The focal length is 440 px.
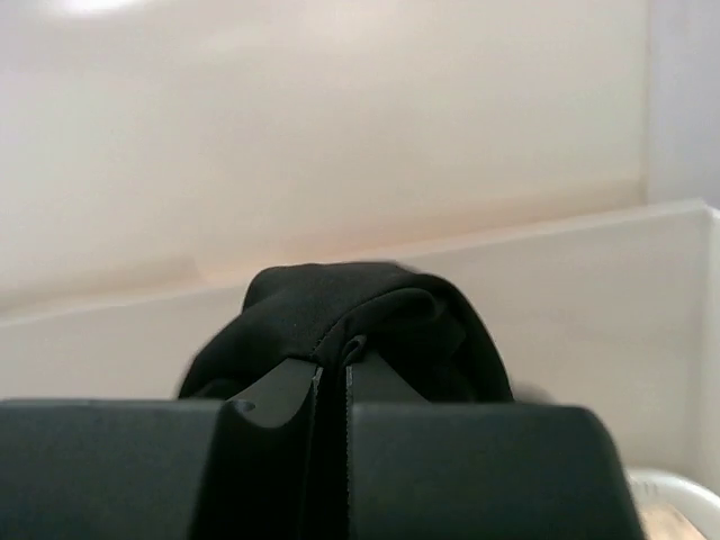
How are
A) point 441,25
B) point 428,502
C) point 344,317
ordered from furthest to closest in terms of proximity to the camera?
point 441,25 > point 344,317 > point 428,502

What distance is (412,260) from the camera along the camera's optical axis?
56.1 centimetres

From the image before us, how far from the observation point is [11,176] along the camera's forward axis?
2.012 ft

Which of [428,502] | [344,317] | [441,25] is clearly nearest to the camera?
[428,502]

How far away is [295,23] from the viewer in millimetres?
532

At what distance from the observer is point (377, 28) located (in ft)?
1.746

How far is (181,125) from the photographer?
0.579m

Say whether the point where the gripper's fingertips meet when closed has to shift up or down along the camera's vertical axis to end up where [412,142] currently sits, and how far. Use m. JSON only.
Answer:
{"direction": "up", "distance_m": 0.188}

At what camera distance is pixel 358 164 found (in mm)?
587

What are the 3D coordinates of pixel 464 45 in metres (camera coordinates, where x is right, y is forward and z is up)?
(0.127, 0.536, 0.278)

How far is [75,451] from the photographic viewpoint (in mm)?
32

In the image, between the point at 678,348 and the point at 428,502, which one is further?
the point at 678,348

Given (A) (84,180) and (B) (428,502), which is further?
(A) (84,180)

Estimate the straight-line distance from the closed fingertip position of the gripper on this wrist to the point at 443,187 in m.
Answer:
0.479

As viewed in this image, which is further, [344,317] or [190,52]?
[190,52]

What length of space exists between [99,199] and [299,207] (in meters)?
0.287

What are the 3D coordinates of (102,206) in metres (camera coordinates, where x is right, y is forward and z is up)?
(-0.367, 0.622, 0.095)

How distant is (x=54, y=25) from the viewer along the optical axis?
0.544m

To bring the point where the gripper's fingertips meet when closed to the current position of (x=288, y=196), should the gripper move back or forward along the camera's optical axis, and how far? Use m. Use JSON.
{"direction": "forward", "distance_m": 0.455}

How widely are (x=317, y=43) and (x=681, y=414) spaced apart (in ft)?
2.372

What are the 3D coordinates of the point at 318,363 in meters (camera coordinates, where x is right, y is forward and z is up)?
(-0.010, 0.102, -0.021)

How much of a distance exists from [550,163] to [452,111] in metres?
0.149

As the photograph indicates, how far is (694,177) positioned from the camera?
58.6 cm

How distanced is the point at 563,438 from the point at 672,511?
821 mm

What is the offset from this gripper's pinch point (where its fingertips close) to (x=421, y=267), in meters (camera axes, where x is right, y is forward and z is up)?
(0.084, 0.417, 0.024)

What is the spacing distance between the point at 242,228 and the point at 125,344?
240mm

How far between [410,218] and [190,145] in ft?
1.022
